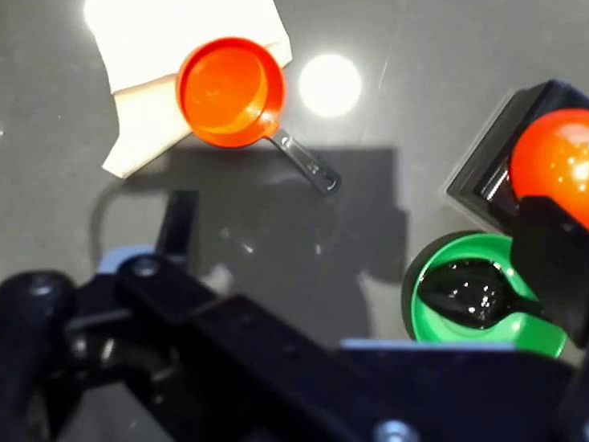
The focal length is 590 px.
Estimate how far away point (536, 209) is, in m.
0.151
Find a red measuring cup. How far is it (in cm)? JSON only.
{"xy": [230, 93], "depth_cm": 51.6}
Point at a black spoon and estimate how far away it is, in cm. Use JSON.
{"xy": [462, 293], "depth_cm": 49.3}
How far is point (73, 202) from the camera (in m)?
0.538
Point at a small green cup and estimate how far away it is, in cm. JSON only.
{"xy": [518, 332], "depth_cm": 50.6}
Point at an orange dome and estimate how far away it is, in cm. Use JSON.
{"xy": [574, 160], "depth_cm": 42.0}
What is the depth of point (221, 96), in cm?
51.4
